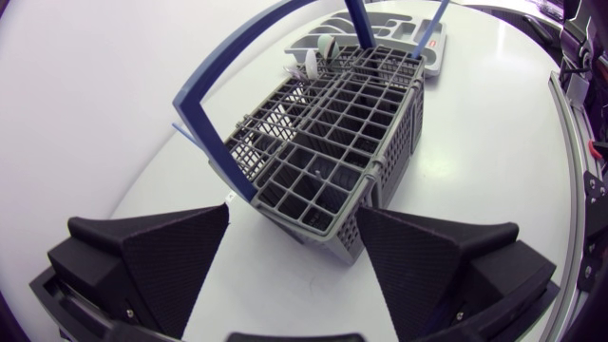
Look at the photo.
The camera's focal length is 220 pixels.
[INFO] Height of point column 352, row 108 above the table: 4.6 in
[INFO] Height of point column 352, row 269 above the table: 0.0 in
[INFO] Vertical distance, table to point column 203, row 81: 8.1 in
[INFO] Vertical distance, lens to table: 9.3 in
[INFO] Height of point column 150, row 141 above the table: 1.4 in
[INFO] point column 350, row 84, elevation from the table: 4.7 in
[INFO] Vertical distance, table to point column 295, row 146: 4.8 in
